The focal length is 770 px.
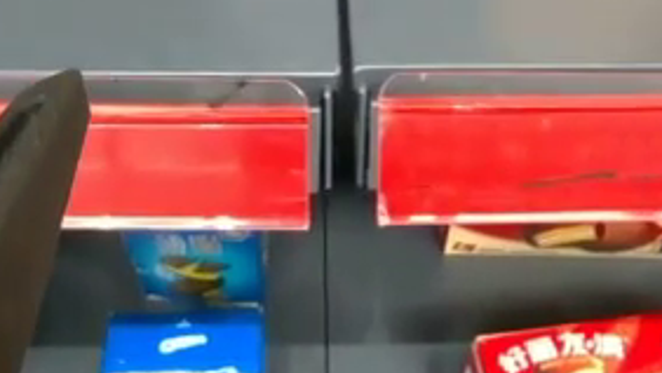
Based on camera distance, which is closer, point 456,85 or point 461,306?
point 456,85

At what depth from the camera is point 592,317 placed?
615 millimetres

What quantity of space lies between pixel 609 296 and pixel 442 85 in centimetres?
46.3

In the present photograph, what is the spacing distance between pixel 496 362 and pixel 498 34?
30.7 centimetres

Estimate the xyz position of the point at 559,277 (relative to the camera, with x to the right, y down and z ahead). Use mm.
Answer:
(186, 73, 632)

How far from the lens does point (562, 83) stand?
22.1cm

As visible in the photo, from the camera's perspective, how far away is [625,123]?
220 millimetres

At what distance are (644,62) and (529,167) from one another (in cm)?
4.6

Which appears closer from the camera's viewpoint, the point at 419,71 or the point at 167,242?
the point at 419,71

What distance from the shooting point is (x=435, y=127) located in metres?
0.219

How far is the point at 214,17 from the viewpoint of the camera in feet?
0.766

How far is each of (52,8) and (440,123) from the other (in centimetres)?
12.4

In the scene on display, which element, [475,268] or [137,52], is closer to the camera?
[137,52]

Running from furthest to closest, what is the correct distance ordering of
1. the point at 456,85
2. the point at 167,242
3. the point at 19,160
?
the point at 167,242 > the point at 456,85 > the point at 19,160

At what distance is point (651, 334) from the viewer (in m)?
0.497

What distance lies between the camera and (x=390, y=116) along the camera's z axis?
217 mm

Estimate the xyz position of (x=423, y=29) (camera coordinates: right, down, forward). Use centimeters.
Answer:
(2.8, -4.8, 23.0)

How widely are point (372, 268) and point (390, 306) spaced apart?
0.035m

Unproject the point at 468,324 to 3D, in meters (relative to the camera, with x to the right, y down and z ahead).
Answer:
(0.107, 0.107, 0.612)

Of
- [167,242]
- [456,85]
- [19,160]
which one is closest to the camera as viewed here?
[19,160]

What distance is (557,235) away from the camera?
0.616 m

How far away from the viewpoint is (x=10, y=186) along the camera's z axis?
3.72 inches

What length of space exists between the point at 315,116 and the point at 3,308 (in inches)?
5.41
